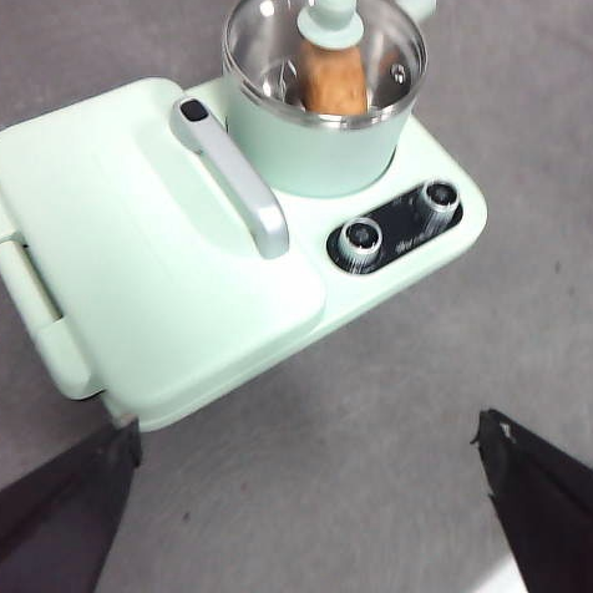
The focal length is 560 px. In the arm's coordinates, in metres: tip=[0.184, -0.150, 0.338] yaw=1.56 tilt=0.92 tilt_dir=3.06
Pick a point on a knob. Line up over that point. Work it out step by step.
Knob: at (437, 199)
Going straight down, the gripper lands at: (270, 583)
Offset right in the image ≈ 0.126 m
Offset up in the image ≈ 0.276 m
Image right, in the arm's axes = (cos(yaw), sin(yaw)) = (cos(1.56), sin(1.56)) = (0.011, 1.000)
Image up, in the arm's axes = (-sin(yaw), cos(yaw)) = (-1.000, 0.011)
Move = offset right * image right + offset up * image up = 0.126 * (0.011, 1.000) + 0.276 * (-1.000, 0.011) = (-0.275, 0.129) m
New position = tip + move = (0.184, -0.150) + (-0.275, 0.129) = (-0.091, -0.021) m
Distance to move = sqrt((-0.275)^2 + 0.129^2) = 0.304 m
Lined up before moving (within 0.02 m)? 0.304 >= 0.02, so no
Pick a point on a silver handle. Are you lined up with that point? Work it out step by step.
Silver handle: at (198, 131)
Going straight down, the gripper lands at: (270, 583)
Offset right in the image ≈ -0.065 m
Offset up in the image ≈ 0.272 m
Image right, in the arm's axes = (cos(yaw), sin(yaw)) = (cos(1.56), sin(1.56)) = (0.011, 1.000)
Image up, in the arm's axes = (-sin(yaw), cos(yaw)) = (-1.000, 0.011)
Move = offset right * image right + offset up * image up = -0.065 * (0.011, 1.000) + 0.272 * (-1.000, 0.011) = (-0.273, -0.062) m
New position = tip + move = (0.184, -0.150) + (-0.273, -0.062) = (-0.089, -0.212) m
Distance to move = sqrt((-0.273)^2 + (-0.062)^2) = 0.280 m
Lined up (within 0.02 m)? 0.280 >= 0.02, so no
